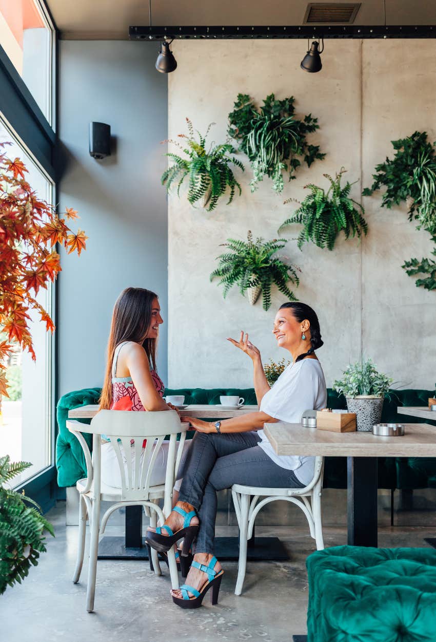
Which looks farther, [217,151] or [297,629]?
[217,151]

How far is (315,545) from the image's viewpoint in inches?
127

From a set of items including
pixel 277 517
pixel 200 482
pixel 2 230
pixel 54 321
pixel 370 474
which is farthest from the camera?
pixel 54 321

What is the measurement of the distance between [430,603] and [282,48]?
419cm

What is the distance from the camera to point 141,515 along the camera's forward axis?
10.1 ft

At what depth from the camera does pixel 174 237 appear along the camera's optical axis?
173 inches

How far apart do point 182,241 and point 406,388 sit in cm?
204

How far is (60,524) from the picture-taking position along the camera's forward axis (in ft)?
12.0

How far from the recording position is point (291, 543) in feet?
10.8

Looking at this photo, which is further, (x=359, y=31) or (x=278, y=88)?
(x=278, y=88)

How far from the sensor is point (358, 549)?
5.34 feet

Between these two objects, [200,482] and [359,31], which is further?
[359,31]

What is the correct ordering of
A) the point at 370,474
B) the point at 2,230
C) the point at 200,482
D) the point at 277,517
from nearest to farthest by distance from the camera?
the point at 2,230 < the point at 370,474 < the point at 200,482 < the point at 277,517

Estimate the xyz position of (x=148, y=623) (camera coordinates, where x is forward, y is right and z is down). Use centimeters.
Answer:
(223, -27, 118)

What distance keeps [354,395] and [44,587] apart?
1.70 meters

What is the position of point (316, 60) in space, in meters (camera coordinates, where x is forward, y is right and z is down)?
(3.89, 0.67, -1.78)

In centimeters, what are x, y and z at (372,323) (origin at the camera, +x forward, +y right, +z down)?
(436, 118, 2)

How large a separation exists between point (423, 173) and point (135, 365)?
2.79 meters

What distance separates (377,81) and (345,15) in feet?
1.76

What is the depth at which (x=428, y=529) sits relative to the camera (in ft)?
11.7

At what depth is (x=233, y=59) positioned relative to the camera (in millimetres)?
4430

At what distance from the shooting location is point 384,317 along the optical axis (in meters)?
4.36

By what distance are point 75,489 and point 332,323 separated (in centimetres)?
219
